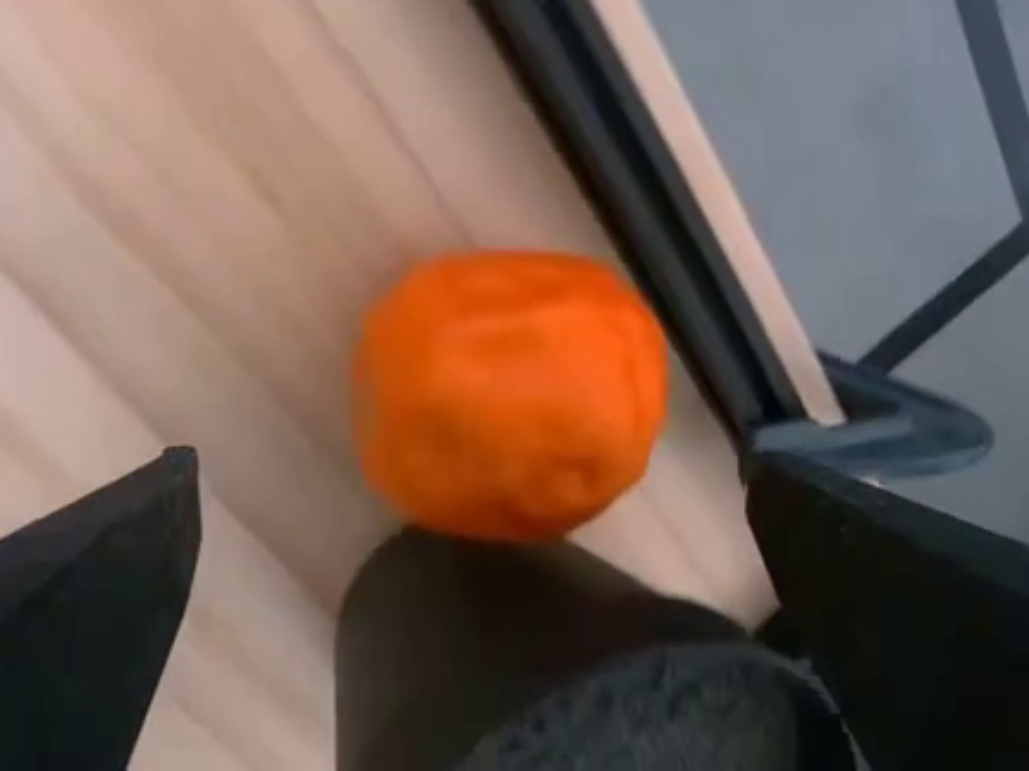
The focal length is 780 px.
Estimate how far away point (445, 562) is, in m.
0.20
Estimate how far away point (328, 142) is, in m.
0.20
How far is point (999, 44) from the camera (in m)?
1.34
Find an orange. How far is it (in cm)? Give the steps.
Pixel: (512, 354)
Edges: (354, 397), (664, 397)
Size in pixels = 664 − 354 = 310 px
Real size ≈ 7.0 cm
Distance from the camera = focal length × real size / size in pixels = 780 × 7.0 / 310 = 17.6 cm
